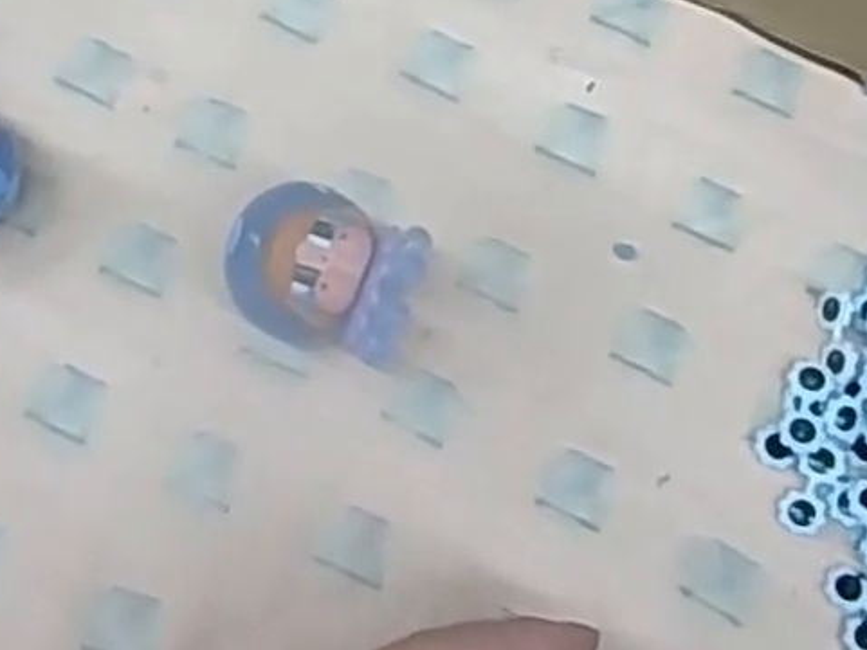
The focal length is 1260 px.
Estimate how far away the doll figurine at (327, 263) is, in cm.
33.3
